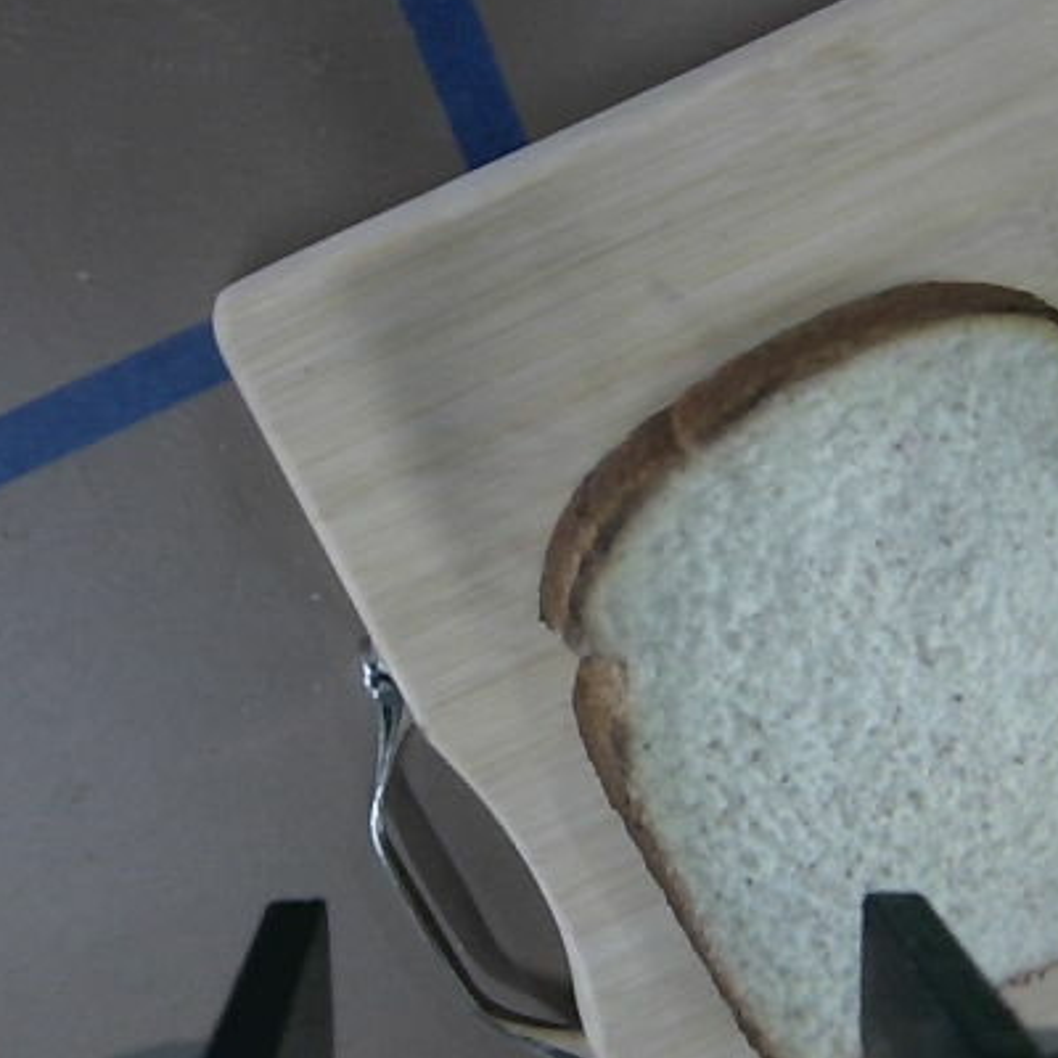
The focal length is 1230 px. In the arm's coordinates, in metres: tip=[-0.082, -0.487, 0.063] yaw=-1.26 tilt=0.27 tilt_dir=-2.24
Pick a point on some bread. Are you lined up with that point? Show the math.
Bread: at (879, 607)
Where the gripper would land: (522, 749)
Offset right in the image: about 0.056 m
Offset up in the image: about 0.027 m
Image right, in the arm's axes = (cos(yaw), sin(yaw)) = (cos(-1.26), sin(-1.26)) = (0.306, -0.952)
Image up, in the arm's axes = (-sin(yaw), cos(yaw)) = (0.952, 0.306)
Move = offset right * image right + offset up * image up = 0.056 * (0.306, -0.952) + 0.027 * (0.952, 0.306) = (0.043, -0.045) m
Goal = tip + move = (-0.082, -0.487) + (0.043, -0.045) = (-0.039, -0.532) m
Length of the move = sqrt(0.043^2 + (-0.045)^2) = 0.062 m
Lined up (within 0.02 m)? 0.062 >= 0.02, so no
